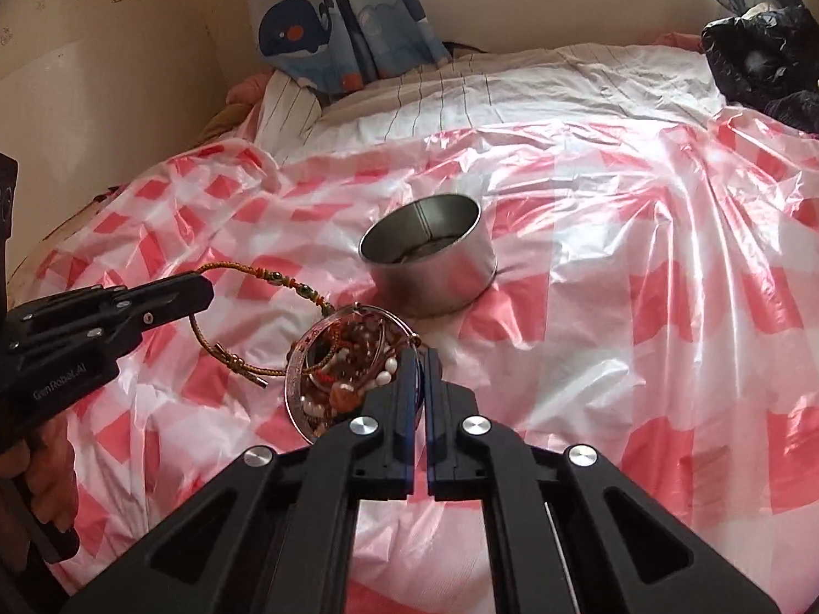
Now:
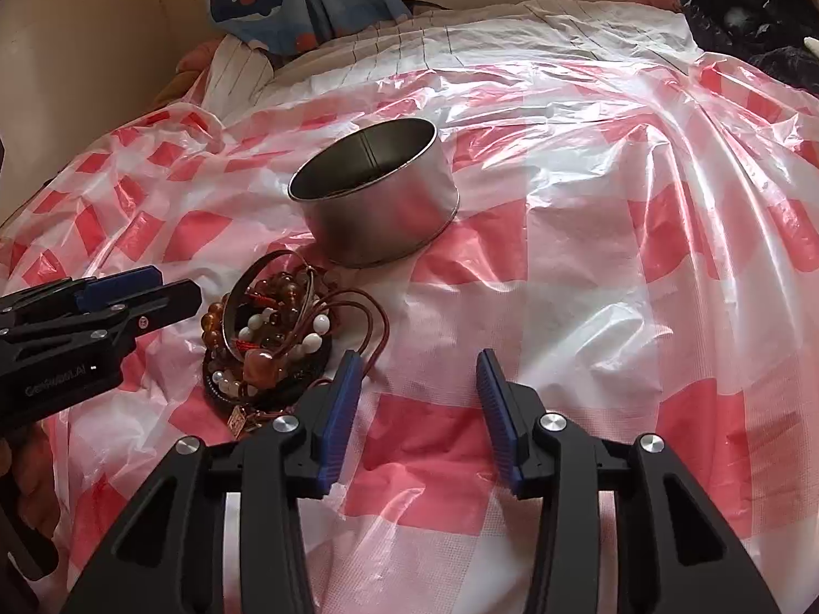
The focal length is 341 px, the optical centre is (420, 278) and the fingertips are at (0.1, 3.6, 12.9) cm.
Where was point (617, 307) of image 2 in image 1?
[610, 362]
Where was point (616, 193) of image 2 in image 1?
[621, 268]
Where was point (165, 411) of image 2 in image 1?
[250, 425]
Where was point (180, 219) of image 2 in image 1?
[252, 261]
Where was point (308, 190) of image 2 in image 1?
[376, 253]
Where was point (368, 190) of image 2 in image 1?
[428, 261]
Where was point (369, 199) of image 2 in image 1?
[429, 269]
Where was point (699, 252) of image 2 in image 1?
[674, 323]
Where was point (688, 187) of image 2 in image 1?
[679, 264]
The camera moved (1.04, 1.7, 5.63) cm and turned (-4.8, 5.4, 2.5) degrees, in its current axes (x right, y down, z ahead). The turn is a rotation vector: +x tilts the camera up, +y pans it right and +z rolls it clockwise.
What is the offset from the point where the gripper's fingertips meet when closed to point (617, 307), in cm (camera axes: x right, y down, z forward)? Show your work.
Match in image 1: (610, 362)
Lens distortion: too large to triangulate
Estimated depth ≈ 12.6 cm
Right of the camera ≈ 8.3 cm
Down from the camera ≈ 1.2 cm
Offset = (right, down, depth) - fingertips = (8.3, 1.2, 12.6) - (0.1, 3.6, 12.9) = (8.2, -2.4, -0.3) cm
If I closed now, would that point be between the fingertips? no
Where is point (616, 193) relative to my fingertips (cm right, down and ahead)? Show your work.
Match in image 1: (621, 268)
Lens distortion: too large to triangulate
Estimated depth ≈ 16.0 cm
Right of the camera ≈ 10.8 cm
Down from the camera ≈ -4.6 cm
Offset = (right, down, depth) - fingertips = (10.8, -4.6, 16.0) - (0.1, 3.6, 12.9) = (10.7, -8.2, 3.1) cm
If I closed now, would that point be between the fingertips? no
